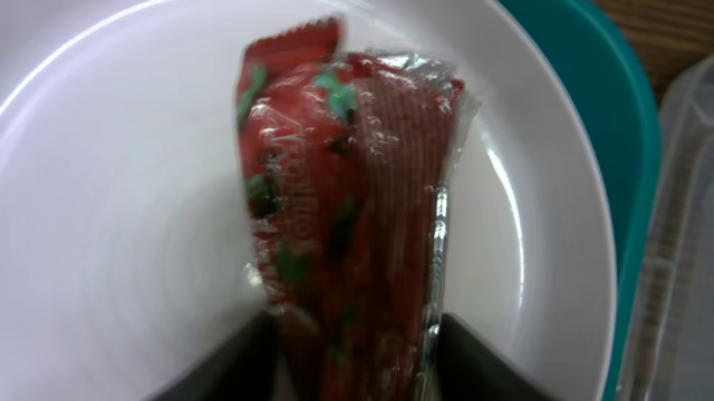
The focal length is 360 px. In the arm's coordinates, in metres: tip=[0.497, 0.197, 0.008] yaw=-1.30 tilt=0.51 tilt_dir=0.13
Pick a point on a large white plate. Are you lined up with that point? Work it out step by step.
Large white plate: pixel (127, 293)
Spot straight below the gripper: (353, 331)
Offset right in the image ~ -0.061 m
Offset up in the image ~ 0.010 m
Image right, in the arm's axes = (cos(yaw), sin(yaw)) = (cos(-1.30), sin(-1.30)) = (0.267, -0.964)
Image up, in the arm's axes = (-sin(yaw), cos(yaw)) = (0.964, 0.267)
Move = offset right * image right + offset up * image up = -0.061 * (0.267, -0.964) + 0.010 * (0.964, 0.267) = (-0.007, 0.061) m
New position = tip + move = (0.497, 0.197) + (-0.007, 0.061) = (0.490, 0.258) m
Distance to move = sqrt((-0.007)**2 + 0.061**2) = 0.061 m
Lined up (within 0.02 m)? 0.061 >= 0.02, so no
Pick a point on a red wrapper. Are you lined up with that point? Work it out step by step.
Red wrapper: pixel (348, 124)
Spot straight below the gripper: (353, 331)
Offset right in the image ~ -0.003 m
Offset up in the image ~ 0.051 m
Image right, in the arm's axes = (cos(yaw), sin(yaw)) = (cos(-1.30), sin(-1.30)) = (0.267, -0.964)
Image up, in the arm's axes = (-sin(yaw), cos(yaw)) = (0.964, 0.267)
Move = offset right * image right + offset up * image up = -0.003 * (0.267, -0.964) + 0.051 * (0.964, 0.267) = (0.048, 0.017) m
New position = tip + move = (0.497, 0.197) + (0.048, 0.017) = (0.545, 0.214) m
Distance to move = sqrt(0.048**2 + 0.017**2) = 0.051 m
Lined up (within 0.02 m)? 0.051 >= 0.02, so no
